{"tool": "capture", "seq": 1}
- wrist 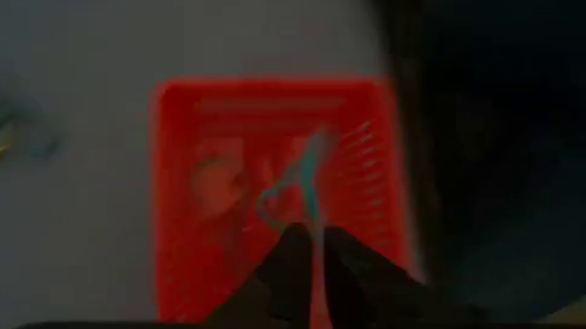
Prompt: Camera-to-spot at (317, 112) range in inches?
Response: ~8.6 inches

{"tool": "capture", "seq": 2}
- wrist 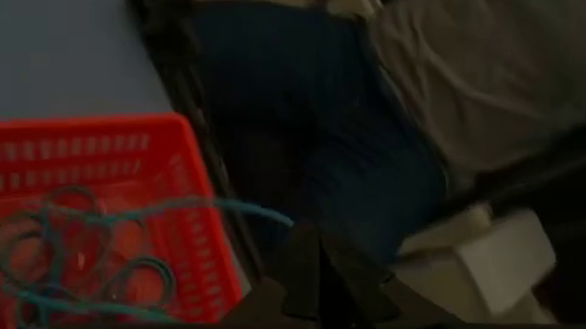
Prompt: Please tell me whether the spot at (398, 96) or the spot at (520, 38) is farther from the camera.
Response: the spot at (398, 96)

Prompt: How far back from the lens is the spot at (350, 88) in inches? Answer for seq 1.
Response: ~7.8 inches

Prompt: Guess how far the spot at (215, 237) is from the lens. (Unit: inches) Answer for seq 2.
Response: ~8.1 inches

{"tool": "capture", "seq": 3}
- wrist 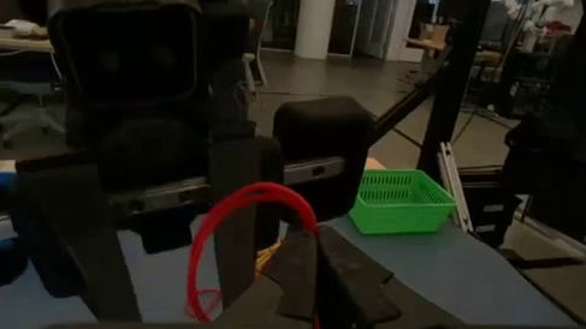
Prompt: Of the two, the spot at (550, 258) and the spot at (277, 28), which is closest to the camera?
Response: the spot at (550, 258)

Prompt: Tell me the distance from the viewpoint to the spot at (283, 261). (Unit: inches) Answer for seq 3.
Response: ~3.2 inches

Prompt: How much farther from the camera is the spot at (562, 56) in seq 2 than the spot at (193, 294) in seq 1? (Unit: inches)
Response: 12.0 inches

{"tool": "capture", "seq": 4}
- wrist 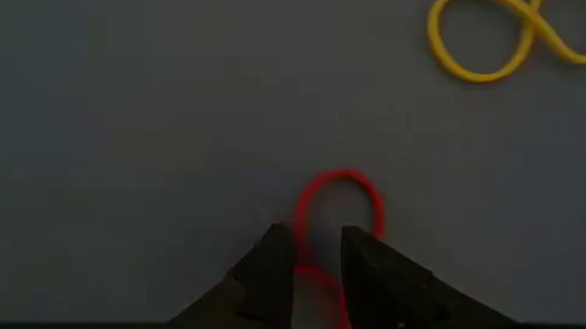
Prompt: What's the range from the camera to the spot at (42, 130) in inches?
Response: ~3.9 inches

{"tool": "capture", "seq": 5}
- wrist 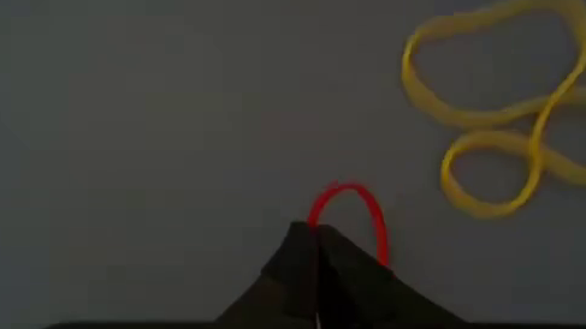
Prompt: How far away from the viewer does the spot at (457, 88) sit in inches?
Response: ~5.8 inches

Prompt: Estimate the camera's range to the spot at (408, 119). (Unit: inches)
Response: ~5.7 inches

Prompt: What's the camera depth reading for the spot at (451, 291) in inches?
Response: ~5.4 inches

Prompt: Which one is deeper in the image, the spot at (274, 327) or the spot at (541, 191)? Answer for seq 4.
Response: the spot at (541, 191)

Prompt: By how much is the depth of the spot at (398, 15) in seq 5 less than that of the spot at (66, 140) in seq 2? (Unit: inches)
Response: 1.7 inches

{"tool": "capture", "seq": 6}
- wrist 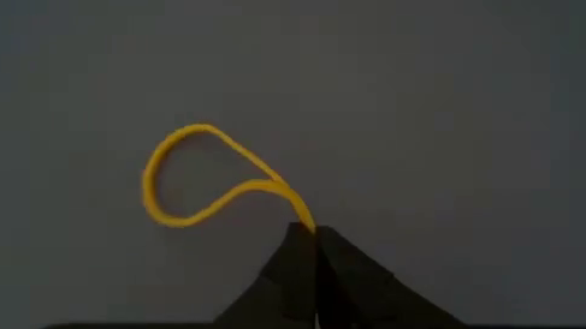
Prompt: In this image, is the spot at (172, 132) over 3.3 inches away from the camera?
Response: yes

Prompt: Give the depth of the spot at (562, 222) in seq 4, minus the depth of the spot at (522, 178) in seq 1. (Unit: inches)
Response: -5.9 inches

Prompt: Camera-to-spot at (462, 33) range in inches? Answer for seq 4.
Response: ~4.8 inches

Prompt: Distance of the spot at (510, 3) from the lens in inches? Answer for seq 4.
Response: ~4.7 inches

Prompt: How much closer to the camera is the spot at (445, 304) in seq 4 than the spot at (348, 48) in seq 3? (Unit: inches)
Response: 204.3 inches

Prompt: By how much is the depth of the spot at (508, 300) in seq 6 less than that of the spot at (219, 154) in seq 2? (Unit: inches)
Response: 6.5 inches

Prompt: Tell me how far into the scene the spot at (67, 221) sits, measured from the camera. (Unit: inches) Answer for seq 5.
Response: ~5.6 inches

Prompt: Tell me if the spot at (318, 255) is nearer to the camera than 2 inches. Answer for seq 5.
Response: no

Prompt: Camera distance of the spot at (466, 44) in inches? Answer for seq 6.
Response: ~5.6 inches

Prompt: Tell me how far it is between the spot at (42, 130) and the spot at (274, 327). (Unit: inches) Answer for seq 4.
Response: ~3.1 inches

